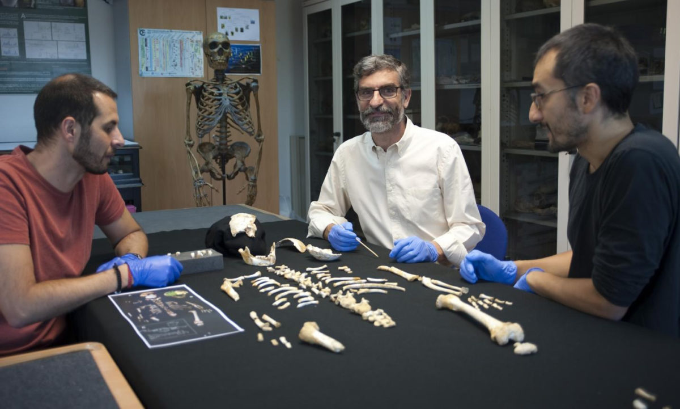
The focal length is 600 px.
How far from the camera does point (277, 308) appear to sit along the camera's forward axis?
1.60 metres

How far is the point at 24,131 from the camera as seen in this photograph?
4.95 meters

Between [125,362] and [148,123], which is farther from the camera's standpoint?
[148,123]

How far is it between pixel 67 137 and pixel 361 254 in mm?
1074

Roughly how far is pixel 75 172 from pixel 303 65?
4.48m

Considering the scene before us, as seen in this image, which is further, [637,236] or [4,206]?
[4,206]

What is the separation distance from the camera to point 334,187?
2818 millimetres

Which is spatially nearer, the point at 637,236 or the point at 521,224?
the point at 637,236

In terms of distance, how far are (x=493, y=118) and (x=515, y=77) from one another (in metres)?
0.29

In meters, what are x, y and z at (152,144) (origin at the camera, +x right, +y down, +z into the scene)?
(-1.55, -0.50, 4.96)

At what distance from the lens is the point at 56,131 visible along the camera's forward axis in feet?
6.34

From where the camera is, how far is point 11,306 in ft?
5.38

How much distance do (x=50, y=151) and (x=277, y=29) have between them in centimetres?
453

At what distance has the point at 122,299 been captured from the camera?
1.73 metres

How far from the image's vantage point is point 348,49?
5398 mm

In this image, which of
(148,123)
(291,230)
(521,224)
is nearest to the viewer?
(291,230)

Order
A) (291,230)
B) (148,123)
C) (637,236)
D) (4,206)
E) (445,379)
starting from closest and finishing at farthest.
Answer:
(445,379) → (637,236) → (4,206) → (291,230) → (148,123)

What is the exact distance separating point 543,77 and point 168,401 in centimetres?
121

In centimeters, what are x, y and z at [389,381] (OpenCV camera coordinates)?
(10, 34, 115)

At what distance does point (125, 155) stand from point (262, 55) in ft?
5.14

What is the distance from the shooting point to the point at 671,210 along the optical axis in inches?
55.4

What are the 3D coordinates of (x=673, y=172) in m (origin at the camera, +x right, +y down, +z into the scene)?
(0.78, -0.08, 1.40)

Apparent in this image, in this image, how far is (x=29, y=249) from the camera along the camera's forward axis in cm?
173
